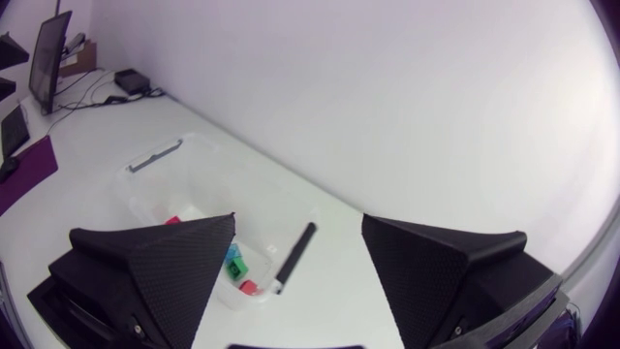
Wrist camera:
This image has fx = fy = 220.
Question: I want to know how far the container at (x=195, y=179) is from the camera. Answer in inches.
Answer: Roughly 16.4 in.

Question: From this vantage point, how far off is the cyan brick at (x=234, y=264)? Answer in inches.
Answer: Roughly 14.0 in.

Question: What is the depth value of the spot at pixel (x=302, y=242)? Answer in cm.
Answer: Roughly 26.7 cm.

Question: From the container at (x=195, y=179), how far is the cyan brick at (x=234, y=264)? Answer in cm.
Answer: Roughly 18.8 cm.

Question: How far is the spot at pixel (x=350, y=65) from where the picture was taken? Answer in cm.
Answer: Roughly 47.7 cm.

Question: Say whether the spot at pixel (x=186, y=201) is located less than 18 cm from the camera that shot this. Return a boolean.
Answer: False

